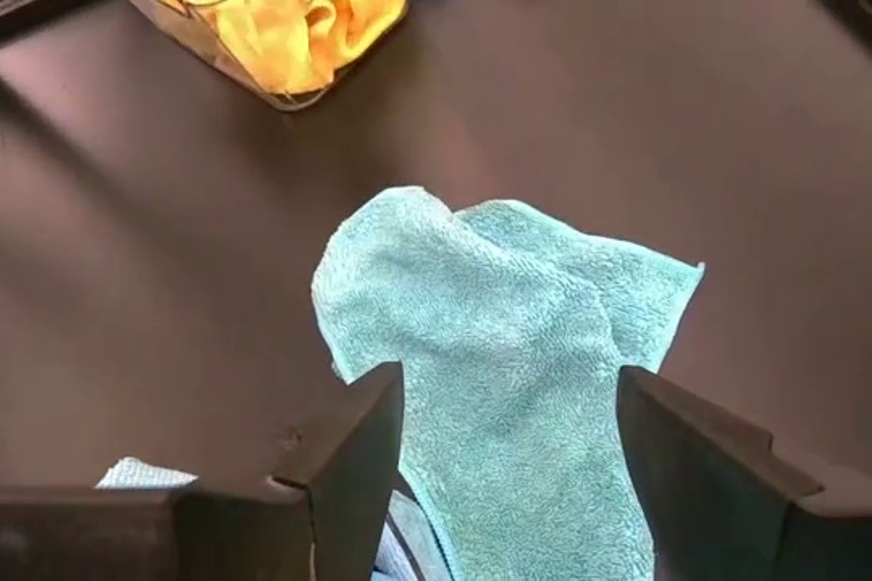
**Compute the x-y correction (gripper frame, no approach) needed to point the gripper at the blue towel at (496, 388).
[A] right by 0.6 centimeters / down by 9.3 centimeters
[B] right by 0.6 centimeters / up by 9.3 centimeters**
A

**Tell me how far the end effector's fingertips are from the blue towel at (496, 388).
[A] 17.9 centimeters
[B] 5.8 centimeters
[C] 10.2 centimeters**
A

